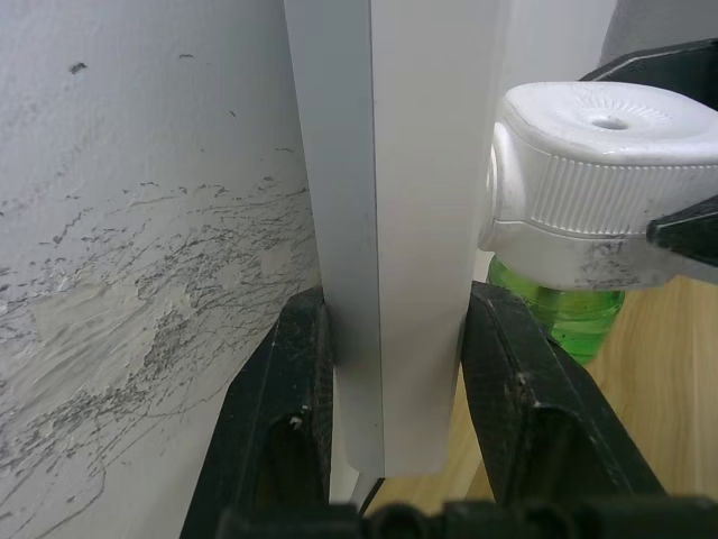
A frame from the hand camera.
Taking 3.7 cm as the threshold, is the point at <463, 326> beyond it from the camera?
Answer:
Yes
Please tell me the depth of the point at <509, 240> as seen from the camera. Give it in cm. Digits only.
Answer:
9.8
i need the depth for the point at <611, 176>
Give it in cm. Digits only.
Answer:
8.4
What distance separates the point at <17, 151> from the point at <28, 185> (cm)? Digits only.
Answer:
0.7
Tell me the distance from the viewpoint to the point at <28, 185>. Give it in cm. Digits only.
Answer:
8.3
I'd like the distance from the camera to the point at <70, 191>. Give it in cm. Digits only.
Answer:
9.0
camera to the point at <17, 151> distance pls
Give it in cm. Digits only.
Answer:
8.0
